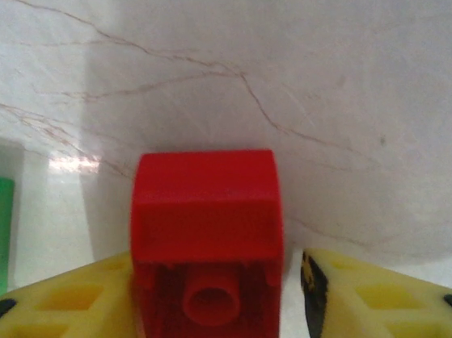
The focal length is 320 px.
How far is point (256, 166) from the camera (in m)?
0.071
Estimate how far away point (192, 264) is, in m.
0.069
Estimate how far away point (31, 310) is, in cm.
6.0
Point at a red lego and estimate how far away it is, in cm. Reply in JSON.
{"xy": [207, 248], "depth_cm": 6.5}
